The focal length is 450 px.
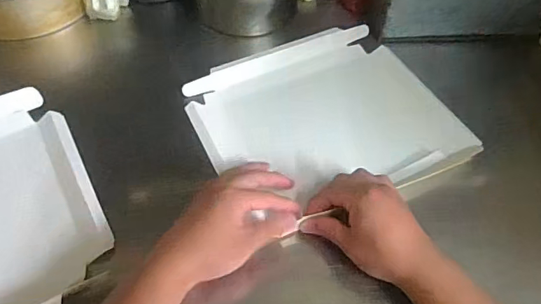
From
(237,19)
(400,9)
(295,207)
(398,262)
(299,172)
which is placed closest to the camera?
(398,262)

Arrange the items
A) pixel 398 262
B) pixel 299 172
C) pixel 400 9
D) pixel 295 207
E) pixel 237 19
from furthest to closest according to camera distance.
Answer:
pixel 237 19 > pixel 400 9 > pixel 299 172 > pixel 295 207 > pixel 398 262

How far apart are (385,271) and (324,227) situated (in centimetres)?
7.9

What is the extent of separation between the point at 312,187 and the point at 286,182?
0.037m

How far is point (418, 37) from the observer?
70.6 centimetres

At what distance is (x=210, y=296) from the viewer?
50.1 cm

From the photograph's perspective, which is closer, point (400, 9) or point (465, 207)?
point (465, 207)

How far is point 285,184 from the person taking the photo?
1.688 feet

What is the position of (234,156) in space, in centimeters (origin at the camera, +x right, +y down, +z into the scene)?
(-4.4, 0.6, 55.3)

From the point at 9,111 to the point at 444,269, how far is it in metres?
0.545

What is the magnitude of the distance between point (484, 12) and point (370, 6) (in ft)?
0.579

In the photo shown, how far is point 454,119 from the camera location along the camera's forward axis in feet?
1.990

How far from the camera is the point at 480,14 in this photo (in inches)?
26.55

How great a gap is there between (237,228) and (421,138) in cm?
28.8

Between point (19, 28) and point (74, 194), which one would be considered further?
point (19, 28)

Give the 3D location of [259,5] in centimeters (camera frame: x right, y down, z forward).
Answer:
(-1.7, -23.1, 71.1)

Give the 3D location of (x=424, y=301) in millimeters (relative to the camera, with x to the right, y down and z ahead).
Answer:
(142, 137, 416)

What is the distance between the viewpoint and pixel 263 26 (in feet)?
2.433

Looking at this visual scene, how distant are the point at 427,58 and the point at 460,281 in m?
0.408

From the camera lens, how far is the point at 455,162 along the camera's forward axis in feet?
1.857

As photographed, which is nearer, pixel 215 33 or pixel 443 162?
pixel 443 162

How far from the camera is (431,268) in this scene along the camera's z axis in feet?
1.365

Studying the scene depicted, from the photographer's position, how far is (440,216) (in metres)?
0.560
